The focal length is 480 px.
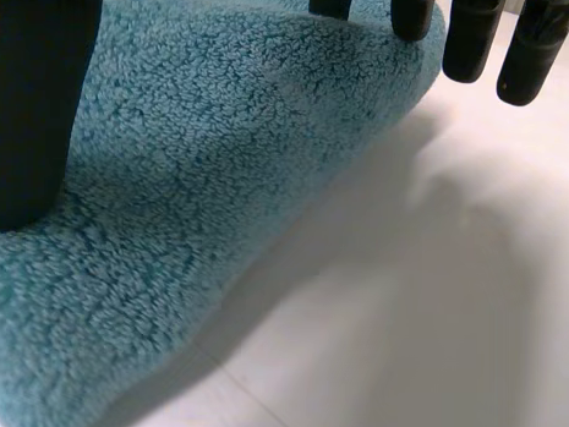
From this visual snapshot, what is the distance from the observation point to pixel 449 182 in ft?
0.918

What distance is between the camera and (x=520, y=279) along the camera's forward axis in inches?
8.94

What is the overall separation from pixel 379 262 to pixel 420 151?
0.338 ft

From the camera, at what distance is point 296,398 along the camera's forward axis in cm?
18.4

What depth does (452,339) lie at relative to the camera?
0.203 meters

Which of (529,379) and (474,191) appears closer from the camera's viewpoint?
(529,379)

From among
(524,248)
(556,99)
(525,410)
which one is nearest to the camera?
(525,410)

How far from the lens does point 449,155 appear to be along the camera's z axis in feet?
0.985

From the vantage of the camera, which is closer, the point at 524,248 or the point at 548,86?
the point at 524,248

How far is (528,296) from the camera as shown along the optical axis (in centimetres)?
22.0

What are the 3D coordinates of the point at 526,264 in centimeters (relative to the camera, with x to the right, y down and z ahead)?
(12.2, 2.6, 23.5)

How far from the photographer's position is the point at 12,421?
14.4 cm

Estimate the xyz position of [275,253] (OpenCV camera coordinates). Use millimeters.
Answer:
(-4, 20, 235)

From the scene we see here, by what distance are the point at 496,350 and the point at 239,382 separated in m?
0.108

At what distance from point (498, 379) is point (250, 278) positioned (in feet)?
0.374

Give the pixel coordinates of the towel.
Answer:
(174,155)

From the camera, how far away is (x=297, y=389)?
0.186m

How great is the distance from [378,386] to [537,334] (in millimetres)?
78
